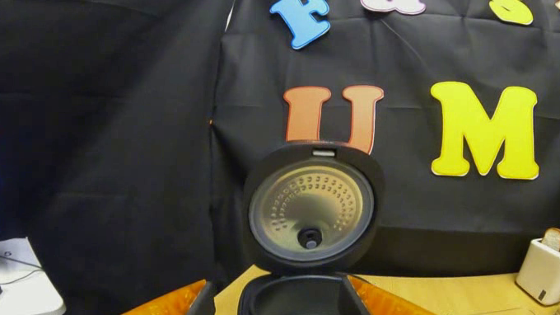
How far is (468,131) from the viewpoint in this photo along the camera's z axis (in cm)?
54.7

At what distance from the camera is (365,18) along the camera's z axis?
73.1 centimetres

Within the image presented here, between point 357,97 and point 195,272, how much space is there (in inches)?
33.43

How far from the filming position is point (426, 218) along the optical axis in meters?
0.588

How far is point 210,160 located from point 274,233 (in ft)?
1.910

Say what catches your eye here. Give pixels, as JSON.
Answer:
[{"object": "small white desk", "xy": [9, 284]}]

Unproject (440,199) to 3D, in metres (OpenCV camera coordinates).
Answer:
(0.416, 0.118, 0.577)

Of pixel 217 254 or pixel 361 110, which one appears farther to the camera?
pixel 217 254

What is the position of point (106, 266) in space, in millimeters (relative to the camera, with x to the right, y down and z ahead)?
(-553, 381, 624)

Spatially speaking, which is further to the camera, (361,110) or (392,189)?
(361,110)

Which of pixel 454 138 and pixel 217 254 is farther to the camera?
pixel 217 254

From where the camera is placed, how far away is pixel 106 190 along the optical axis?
65.5 cm

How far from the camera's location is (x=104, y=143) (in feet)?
2.151

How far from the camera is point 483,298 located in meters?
0.393

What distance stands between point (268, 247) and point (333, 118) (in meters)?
0.517

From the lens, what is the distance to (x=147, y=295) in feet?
2.268

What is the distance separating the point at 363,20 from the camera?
2.412ft

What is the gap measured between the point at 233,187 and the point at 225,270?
33.8cm
